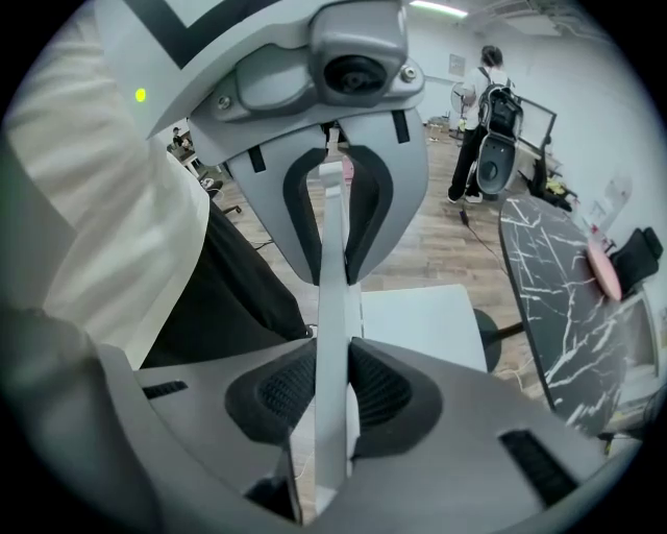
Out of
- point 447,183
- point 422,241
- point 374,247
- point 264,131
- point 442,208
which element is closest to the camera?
point 264,131

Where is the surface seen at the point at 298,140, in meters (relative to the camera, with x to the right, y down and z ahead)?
(-0.021, -0.071, 0.075)

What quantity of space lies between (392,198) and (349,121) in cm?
5.3

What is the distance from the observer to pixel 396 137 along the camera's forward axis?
0.244ft

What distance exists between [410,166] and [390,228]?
0.139ft

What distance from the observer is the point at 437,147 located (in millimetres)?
2301

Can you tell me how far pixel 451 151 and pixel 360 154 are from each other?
3.66m

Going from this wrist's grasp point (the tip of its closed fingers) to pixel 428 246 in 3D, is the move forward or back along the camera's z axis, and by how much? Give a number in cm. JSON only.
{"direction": "forward", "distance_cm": 101.4}

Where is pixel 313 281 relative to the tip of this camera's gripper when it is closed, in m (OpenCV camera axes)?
(-0.011, -0.040, 0.018)

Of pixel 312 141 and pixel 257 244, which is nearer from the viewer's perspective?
pixel 312 141

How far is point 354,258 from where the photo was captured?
4.62 inches

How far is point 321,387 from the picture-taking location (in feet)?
0.22

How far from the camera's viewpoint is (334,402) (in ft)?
0.20

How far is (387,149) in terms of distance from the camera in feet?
0.26

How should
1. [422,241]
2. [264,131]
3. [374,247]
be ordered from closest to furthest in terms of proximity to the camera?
[264,131], [374,247], [422,241]

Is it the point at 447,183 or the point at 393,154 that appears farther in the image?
the point at 447,183

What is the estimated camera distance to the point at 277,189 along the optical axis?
8.9cm

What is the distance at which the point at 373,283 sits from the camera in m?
1.02

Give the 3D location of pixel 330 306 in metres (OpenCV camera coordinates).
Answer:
(-0.003, 0.025, 0.092)

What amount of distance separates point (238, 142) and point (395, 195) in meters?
0.10

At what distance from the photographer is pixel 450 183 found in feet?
5.19

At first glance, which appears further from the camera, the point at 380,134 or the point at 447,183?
the point at 447,183

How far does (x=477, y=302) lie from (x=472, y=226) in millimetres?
754

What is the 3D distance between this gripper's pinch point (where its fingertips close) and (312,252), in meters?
0.06

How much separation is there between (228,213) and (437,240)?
2355 mm

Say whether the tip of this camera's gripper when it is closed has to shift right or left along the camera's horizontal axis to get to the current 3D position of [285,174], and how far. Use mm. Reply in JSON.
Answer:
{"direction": "left", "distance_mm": 23}

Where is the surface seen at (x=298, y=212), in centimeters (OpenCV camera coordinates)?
(-2.4, -3.4, 9.9)
